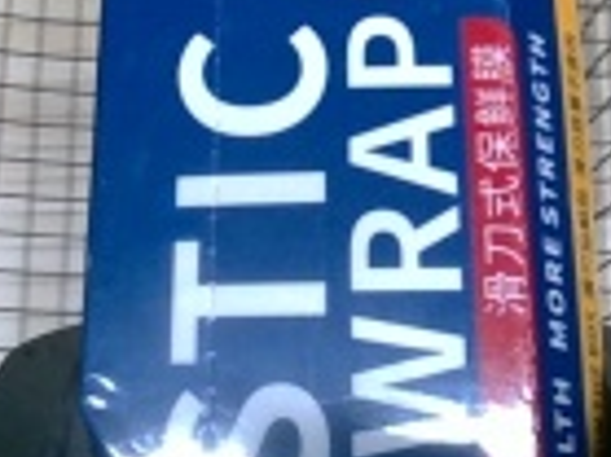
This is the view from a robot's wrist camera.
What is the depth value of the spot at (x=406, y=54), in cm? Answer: About 9.3 cm.
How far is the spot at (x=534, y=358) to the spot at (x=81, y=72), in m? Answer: My estimate is 0.318 m.
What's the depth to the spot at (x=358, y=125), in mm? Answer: It's 91 mm away.
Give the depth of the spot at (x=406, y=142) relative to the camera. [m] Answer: The spot at (x=406, y=142) sits about 0.091 m away.
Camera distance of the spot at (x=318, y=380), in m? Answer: Estimated at 0.084 m.
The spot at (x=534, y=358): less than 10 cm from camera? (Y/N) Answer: Y.
